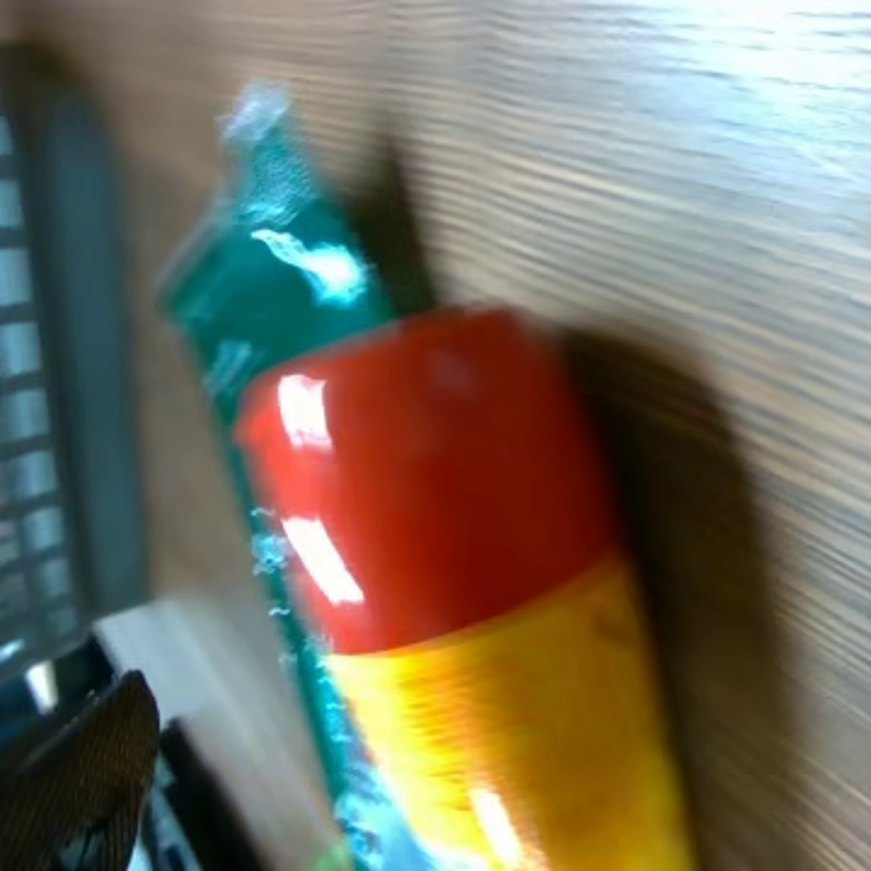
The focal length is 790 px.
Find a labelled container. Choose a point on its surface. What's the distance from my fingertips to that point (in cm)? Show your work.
Where the fingertips would meet: at (533, 721), depth: about 9.5 cm
Labelled container: at (410, 434), depth: about 12.3 cm
Ahead = object depth - fingertip depth = 12.3 - 9.5 = 2.8 cm
Right of the fingertips: about -1.9 cm
Down from the fingertips: about -3.5 cm
Straight-line distance = sqrt(ahead^2 + right^2 + down^2) = sqrt(2.8^2 + (-1.9)^2 + (-3.5)^2) = 4.9 cm
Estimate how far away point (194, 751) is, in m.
0.481
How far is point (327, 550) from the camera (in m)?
0.129
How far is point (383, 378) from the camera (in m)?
0.124
